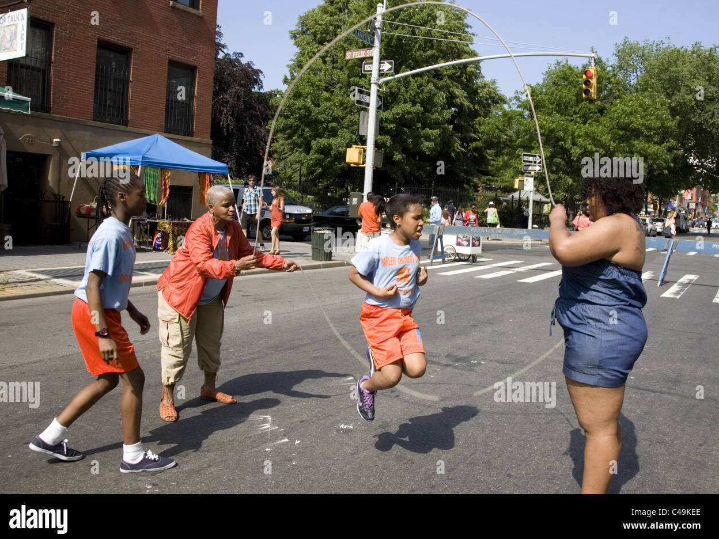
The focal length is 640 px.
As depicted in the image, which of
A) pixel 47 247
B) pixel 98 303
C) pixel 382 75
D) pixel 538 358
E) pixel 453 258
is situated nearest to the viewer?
pixel 98 303

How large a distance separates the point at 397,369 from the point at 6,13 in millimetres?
13960

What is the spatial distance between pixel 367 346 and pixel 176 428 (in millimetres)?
3291

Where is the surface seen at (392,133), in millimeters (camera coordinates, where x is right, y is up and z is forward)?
(1696, 7103, 33520)

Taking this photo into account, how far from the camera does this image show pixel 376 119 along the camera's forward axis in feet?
65.1

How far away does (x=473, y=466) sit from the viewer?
4129 mm

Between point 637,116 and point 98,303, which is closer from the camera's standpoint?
point 98,303

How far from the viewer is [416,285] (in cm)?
456

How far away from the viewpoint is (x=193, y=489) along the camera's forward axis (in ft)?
11.9

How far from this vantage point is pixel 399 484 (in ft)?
12.5

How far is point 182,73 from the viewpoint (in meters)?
20.1

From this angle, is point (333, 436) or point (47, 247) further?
point (47, 247)

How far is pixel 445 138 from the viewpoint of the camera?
36.4 meters

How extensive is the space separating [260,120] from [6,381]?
118 ft

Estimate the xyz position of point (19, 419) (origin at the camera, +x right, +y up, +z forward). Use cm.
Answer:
(-248, -110, 467)

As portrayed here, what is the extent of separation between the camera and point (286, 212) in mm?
23390

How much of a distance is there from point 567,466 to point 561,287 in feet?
4.57

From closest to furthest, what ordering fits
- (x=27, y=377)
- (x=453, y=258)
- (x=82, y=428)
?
(x=82, y=428), (x=27, y=377), (x=453, y=258)

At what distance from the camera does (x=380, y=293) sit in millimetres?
4271

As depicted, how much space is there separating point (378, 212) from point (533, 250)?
690 inches

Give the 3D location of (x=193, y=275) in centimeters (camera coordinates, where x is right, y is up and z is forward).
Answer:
(-123, -5, 477)

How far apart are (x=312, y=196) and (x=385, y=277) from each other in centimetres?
3241

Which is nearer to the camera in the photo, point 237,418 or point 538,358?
point 237,418
